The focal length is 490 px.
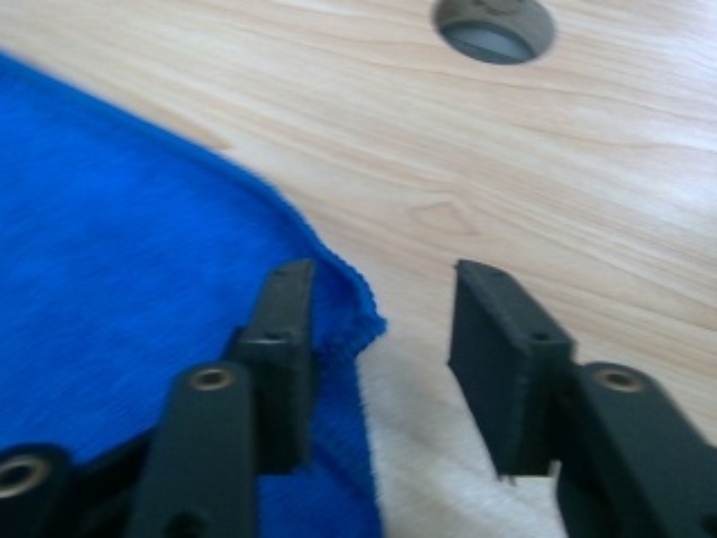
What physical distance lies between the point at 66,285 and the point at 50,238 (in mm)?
17

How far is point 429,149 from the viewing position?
0.540 feet

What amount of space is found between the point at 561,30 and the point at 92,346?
0.670ft

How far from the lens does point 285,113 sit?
168mm

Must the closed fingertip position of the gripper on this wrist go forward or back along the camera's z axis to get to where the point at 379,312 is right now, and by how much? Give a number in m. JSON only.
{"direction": "forward", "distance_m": 0.020}

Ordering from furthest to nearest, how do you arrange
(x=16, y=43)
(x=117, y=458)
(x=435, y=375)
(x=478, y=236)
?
1. (x=16, y=43)
2. (x=478, y=236)
3. (x=435, y=375)
4. (x=117, y=458)

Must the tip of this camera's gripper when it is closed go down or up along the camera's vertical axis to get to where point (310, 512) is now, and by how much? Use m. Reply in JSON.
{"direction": "down", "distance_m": 0.040}

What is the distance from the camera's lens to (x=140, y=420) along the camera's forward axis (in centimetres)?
9.8

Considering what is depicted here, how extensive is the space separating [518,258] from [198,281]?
9.4 cm

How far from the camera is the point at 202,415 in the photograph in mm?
60

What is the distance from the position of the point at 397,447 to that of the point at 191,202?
0.302 ft

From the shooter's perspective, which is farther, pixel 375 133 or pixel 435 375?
pixel 375 133

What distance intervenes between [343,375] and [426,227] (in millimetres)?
57

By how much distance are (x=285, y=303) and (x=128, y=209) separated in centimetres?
8.6

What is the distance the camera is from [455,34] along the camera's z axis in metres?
0.193

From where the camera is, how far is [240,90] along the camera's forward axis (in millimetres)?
171

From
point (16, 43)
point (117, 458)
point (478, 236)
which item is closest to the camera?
point (117, 458)

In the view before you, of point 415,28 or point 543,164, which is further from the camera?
point 415,28

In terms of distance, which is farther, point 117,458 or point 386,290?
point 386,290

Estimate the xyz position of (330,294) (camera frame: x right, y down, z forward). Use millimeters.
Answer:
(-7, 7, 123)

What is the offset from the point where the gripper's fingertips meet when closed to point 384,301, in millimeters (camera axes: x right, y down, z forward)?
(2, 3, 25)

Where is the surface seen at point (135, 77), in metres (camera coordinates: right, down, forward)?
(-0.080, -0.068, 0.170)

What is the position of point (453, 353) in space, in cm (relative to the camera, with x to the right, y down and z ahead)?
(2.0, 1.8, 10.4)

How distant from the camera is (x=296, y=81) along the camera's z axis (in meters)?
0.175

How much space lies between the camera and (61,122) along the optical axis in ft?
0.512

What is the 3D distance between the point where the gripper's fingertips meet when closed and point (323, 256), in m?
0.023

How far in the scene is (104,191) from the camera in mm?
146
